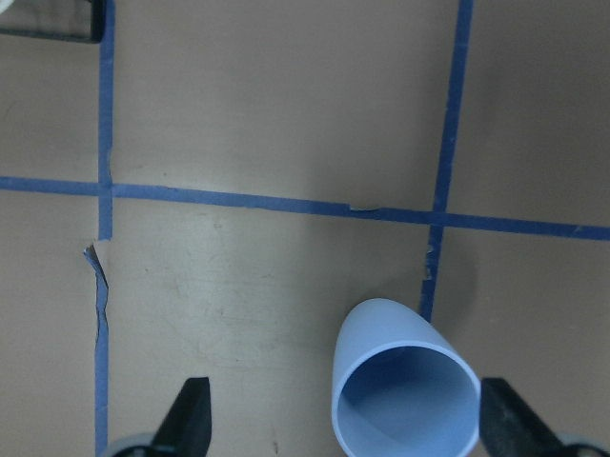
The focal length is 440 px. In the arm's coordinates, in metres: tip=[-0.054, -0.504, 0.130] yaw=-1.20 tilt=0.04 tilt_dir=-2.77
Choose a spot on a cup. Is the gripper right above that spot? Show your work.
Cup: at (406, 389)
Spot straight below the gripper: (326, 273)
Offset right in the picture ≈ 0.052 m
Offset up in the picture ≈ -0.074 m
Picture right, in the arm's axes = (cos(yaw), sin(yaw)) = (cos(-1.20), sin(-1.20)) = (0.362, -0.932)
Picture up, in the arm's axes = (-sin(yaw), cos(yaw)) = (0.932, 0.362)
Move = offset right * picture right + offset up * picture up = 0.052 * (0.362, -0.932) + (-0.074) * (0.932, 0.362) = (-0.050, -0.075) m
New position = tip + move = (-0.054, -0.504) + (-0.050, -0.075) = (-0.104, -0.579) m
Distance to move = sqrt((-0.050)^2 + (-0.075)^2) = 0.090 m
Lined up (within 0.02 m)? 0.090 >= 0.02, so no
